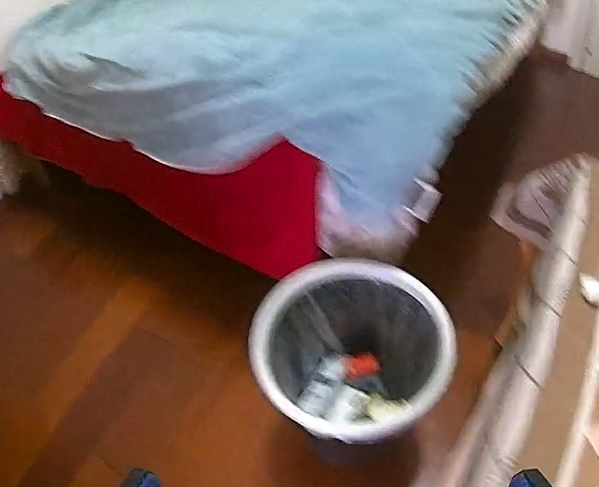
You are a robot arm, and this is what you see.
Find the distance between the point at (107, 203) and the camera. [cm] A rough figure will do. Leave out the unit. 132
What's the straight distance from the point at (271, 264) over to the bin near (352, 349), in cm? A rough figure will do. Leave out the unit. 25
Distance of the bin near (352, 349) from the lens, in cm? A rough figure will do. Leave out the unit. 69
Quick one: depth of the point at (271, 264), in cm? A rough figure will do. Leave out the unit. 84
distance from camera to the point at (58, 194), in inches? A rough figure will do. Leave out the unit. 56
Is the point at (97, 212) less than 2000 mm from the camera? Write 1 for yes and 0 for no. 1
